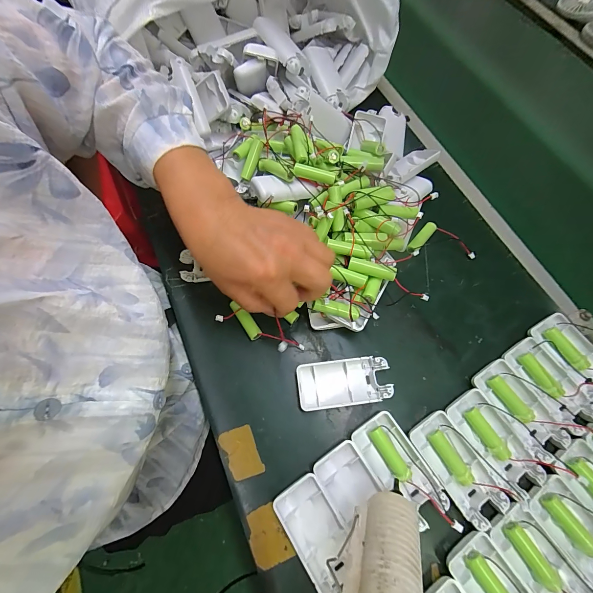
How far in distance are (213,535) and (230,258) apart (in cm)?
94.4

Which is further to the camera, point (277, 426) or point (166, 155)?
point (277, 426)

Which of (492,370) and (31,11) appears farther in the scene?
(492,370)

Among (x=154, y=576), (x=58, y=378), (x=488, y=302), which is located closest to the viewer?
(x=58, y=378)

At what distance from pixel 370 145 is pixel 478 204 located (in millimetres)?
170

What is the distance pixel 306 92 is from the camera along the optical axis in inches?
14.33

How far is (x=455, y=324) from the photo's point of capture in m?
0.342

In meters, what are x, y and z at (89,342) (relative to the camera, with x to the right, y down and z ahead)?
(-0.145, 0.032, 0.206)

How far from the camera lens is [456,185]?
0.410 metres

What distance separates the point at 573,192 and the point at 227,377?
0.542m

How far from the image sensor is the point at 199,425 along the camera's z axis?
0.361 m

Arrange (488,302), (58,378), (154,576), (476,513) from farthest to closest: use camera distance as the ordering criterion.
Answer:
(154,576), (488,302), (476,513), (58,378)

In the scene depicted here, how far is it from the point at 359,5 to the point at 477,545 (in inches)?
24.92

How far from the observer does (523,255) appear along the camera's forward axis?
376 millimetres

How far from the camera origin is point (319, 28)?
416 millimetres

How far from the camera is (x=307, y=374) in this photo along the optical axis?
1.010 feet

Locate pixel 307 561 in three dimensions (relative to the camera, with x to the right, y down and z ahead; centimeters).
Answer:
(1.0, 22.6, 25.1)

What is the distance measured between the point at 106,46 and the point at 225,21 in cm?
24.2

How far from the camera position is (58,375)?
0.608 feet

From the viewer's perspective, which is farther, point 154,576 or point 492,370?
point 154,576

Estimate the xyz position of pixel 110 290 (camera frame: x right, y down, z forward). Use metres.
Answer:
(-0.144, -0.004, 0.229)

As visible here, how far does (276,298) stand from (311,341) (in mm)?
98

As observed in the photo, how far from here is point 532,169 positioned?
46.0 cm
